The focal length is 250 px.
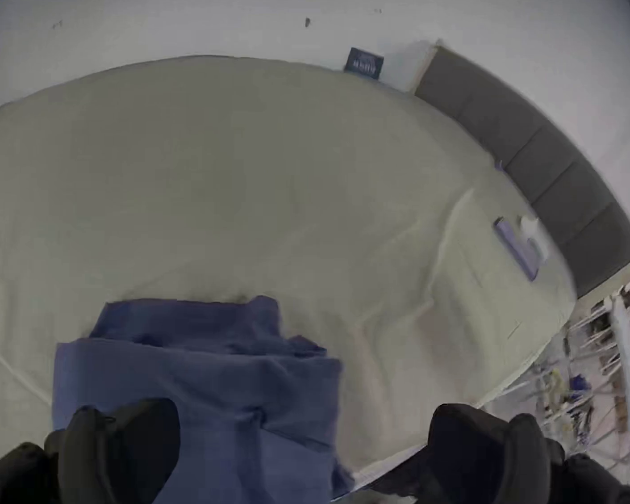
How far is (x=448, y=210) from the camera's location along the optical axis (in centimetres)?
43.7

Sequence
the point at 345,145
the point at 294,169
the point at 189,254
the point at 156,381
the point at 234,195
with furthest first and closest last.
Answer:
the point at 345,145
the point at 294,169
the point at 234,195
the point at 189,254
the point at 156,381

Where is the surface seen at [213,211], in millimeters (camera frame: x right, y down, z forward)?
(-111, -47, 264)

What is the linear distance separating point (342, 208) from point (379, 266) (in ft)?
0.30

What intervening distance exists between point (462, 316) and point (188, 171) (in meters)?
0.41

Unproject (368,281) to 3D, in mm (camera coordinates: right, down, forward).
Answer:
(59, 32, 277)

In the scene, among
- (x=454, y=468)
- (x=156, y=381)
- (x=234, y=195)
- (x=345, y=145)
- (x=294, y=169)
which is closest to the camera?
(x=454, y=468)

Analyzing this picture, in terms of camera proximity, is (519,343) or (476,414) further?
(519,343)

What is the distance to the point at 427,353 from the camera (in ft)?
0.82

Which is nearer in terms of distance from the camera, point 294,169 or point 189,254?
point 189,254

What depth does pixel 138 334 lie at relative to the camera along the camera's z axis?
0.16 metres

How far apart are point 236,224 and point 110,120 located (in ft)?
1.19

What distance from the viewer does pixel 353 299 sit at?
258mm

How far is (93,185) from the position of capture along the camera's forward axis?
0.768ft

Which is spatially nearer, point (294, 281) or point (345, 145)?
point (294, 281)

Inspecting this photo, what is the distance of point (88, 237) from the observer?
0.20 metres

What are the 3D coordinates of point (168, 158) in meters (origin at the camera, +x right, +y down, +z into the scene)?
(-0.195, -0.133, 0.294)

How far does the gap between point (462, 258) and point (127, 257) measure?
17.90 inches

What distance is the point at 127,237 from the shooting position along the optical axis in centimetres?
21.3

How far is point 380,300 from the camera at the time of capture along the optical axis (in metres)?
0.27

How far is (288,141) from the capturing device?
15.40 inches

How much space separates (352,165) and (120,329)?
0.39 meters

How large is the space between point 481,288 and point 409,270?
0.15m
